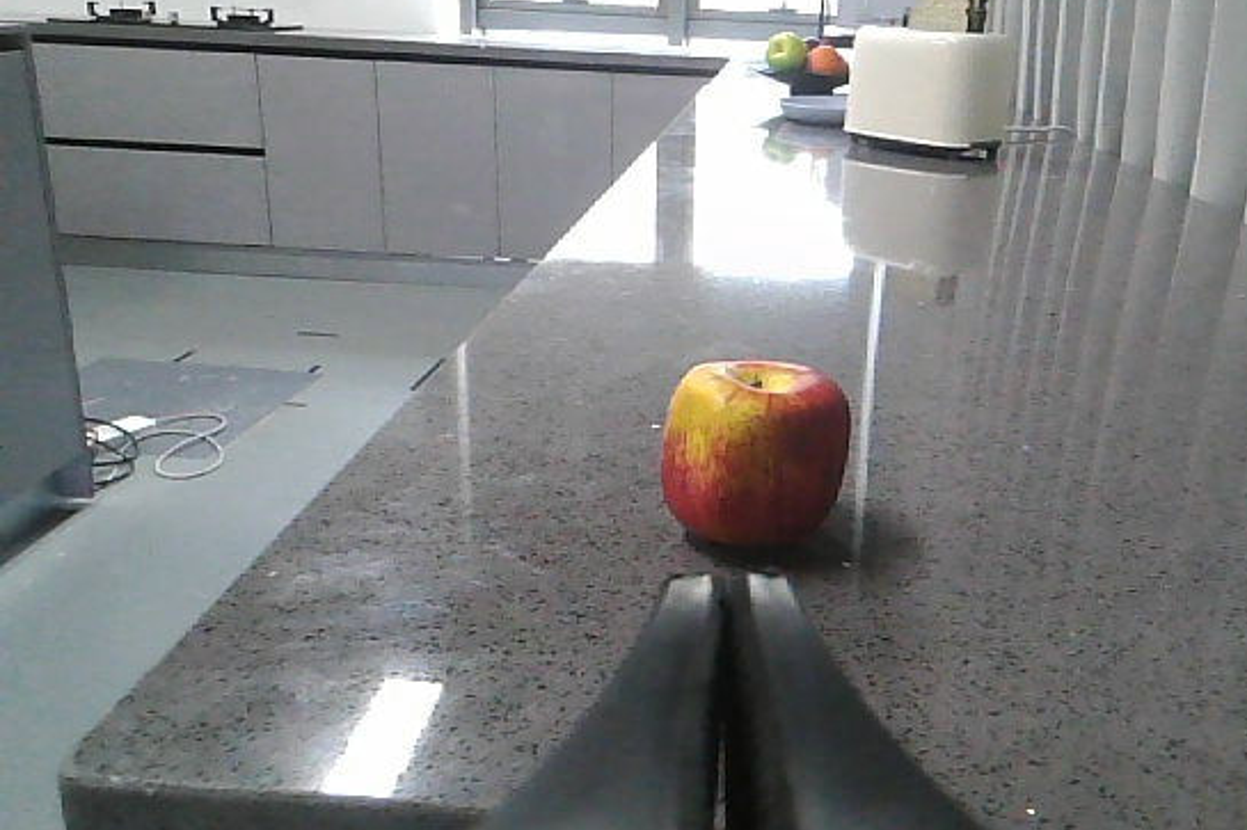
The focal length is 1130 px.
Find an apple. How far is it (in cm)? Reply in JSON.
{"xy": [756, 453], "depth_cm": 41.1}
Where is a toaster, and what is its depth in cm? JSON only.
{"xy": [925, 85], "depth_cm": 162.5}
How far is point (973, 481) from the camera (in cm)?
51.5
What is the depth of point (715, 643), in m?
0.100
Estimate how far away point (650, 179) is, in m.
1.334
